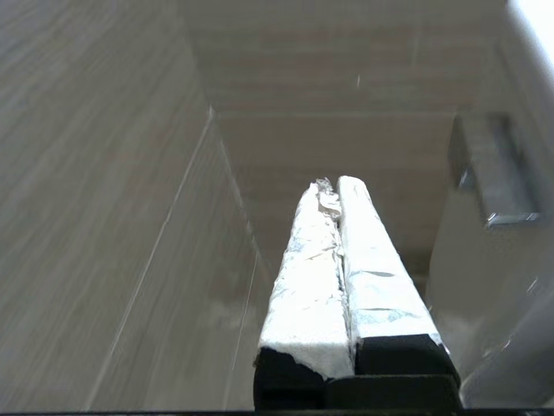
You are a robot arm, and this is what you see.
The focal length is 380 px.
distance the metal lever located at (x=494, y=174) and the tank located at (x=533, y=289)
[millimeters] 69 millimeters.
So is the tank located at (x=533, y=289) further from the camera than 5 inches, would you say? Yep.
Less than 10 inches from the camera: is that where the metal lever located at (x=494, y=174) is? Yep.
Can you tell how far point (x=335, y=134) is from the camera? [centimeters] 48.0 centimeters.
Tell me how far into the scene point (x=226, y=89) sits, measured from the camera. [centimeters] 45.2 centimeters.
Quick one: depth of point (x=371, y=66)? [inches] 16.0 inches.
